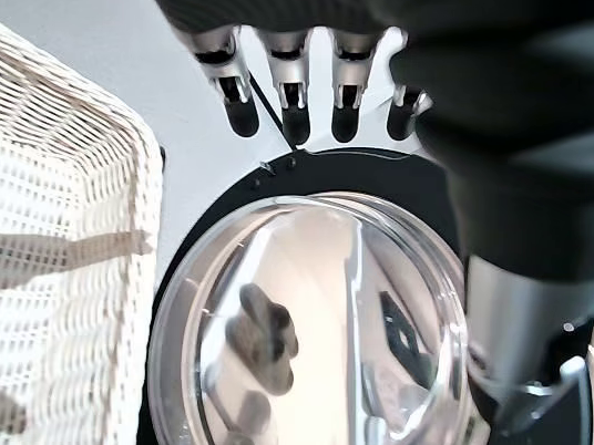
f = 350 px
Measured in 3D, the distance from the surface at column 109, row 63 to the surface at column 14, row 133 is 19.5 in.
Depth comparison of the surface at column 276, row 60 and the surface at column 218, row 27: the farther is the surface at column 276, row 60.
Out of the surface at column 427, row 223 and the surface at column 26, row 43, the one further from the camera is the surface at column 427, row 223.
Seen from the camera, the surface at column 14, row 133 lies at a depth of 9.9 in.
